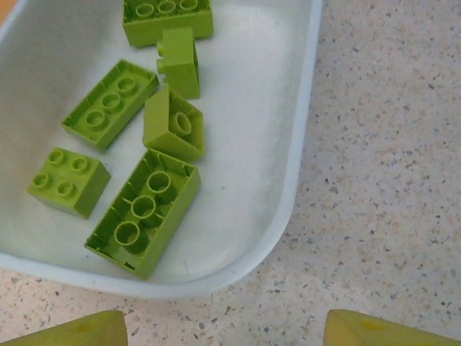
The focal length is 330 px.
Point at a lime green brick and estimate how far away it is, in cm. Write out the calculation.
Pixel: (133, 234)
Endpoints: (119, 194), (176, 228)
Size in pixels = √((176 − 119)² + (228 − 194)²) = 66 px
Actual size ≈ 3.5 cm
Distance = focal length × actual size ÷ size in pixels = 330 × 3.5 ÷ 66 = 17.5 cm
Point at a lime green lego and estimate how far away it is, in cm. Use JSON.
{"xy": [99, 117], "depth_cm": 21.4}
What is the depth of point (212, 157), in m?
0.205
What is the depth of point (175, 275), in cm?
17.8
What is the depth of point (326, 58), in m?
0.235
